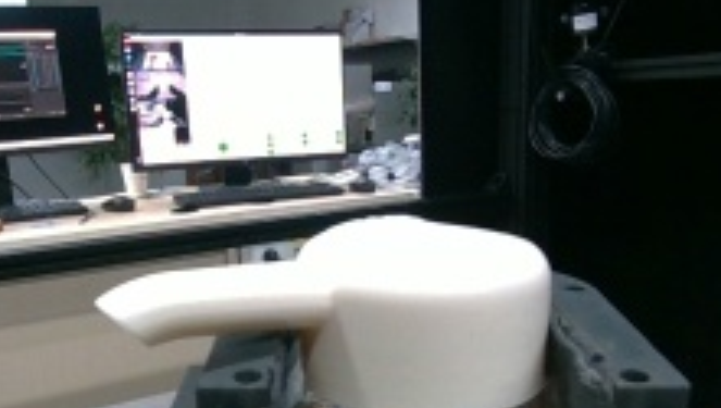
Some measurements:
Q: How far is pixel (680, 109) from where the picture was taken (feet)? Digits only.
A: 4.0
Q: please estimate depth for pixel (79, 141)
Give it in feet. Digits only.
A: 6.0
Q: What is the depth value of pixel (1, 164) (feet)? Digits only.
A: 6.0
